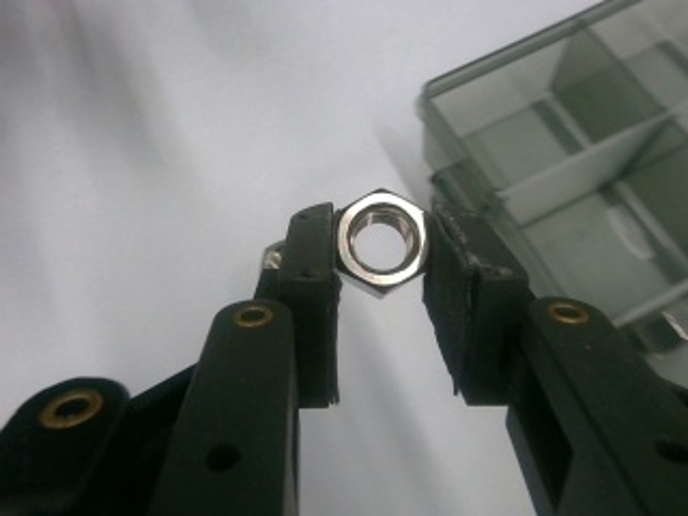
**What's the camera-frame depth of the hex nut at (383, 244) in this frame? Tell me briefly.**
Around 188 millimeters.

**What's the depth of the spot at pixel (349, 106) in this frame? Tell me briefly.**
Around 214 millimeters.

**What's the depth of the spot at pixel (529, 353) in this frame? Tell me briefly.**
Around 72 millimeters.

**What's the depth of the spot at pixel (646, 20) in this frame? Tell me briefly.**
Around 182 millimeters.

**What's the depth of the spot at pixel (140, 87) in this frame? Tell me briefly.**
Around 235 millimeters.

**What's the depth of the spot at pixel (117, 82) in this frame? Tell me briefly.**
Around 238 millimeters.

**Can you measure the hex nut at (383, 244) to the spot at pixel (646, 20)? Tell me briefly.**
I'd say 137 millimeters.

